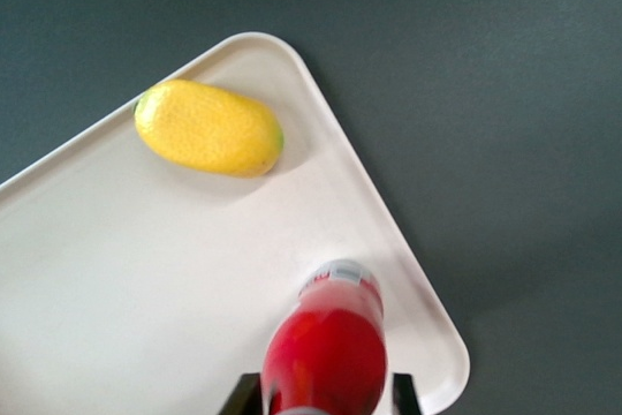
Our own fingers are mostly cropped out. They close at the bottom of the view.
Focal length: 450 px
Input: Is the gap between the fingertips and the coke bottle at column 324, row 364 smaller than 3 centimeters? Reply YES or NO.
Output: YES
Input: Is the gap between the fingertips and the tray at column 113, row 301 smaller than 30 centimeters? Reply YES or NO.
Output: YES
